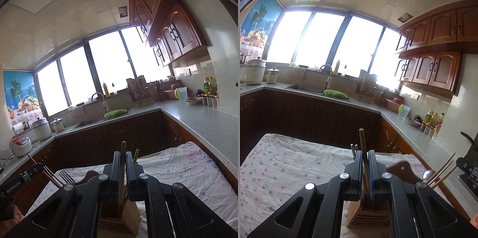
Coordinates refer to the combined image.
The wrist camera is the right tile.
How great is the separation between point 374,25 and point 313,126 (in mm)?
2152

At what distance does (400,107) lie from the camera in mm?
1510

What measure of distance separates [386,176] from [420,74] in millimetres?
1573

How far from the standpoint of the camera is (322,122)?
1.303 m

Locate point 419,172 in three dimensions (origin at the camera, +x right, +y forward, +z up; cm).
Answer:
(29.5, 46.6, -26.1)

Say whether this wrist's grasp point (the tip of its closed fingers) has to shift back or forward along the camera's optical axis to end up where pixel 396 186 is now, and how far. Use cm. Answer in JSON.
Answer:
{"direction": "back", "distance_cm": 6.5}

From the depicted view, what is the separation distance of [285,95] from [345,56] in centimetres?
122.7

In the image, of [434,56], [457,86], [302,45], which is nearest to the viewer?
[457,86]

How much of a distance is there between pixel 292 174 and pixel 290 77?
1778 mm

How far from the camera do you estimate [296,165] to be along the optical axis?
32.1 cm

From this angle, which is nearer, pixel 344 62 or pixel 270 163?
pixel 270 163

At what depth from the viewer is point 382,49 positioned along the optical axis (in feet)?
6.285

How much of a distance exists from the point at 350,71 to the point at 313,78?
643mm

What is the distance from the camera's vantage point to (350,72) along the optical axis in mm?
1919

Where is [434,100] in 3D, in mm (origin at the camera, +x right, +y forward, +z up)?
(999, 1292, 261)

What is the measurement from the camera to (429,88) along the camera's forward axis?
1.252 meters

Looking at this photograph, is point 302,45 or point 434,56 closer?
point 434,56

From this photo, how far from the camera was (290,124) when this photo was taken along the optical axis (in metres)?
1.221

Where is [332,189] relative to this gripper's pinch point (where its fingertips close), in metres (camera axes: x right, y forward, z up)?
(-0.023, -0.065, -0.004)

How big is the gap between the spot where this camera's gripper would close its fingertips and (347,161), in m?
0.328

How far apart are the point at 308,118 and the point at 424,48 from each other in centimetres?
169.3

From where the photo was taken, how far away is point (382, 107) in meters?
1.824

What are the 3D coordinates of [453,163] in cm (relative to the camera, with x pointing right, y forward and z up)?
(62.1, 52.5, -28.8)

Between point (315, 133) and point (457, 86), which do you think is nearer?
point (457, 86)

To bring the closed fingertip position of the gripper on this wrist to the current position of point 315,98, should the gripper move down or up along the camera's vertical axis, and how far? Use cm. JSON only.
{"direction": "up", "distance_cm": 27.0}

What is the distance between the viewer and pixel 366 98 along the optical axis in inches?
73.38

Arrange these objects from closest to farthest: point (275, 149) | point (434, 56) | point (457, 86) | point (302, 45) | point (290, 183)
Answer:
point (290, 183) → point (275, 149) → point (457, 86) → point (434, 56) → point (302, 45)
